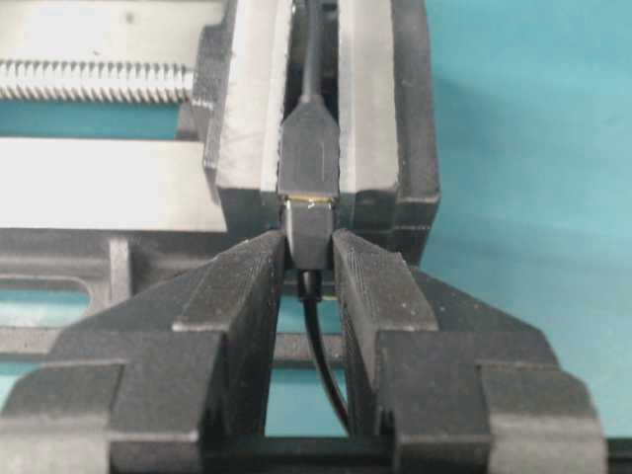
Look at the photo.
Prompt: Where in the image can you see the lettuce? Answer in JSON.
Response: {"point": null}

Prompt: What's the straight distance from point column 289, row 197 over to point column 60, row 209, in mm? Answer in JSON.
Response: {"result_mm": 80}

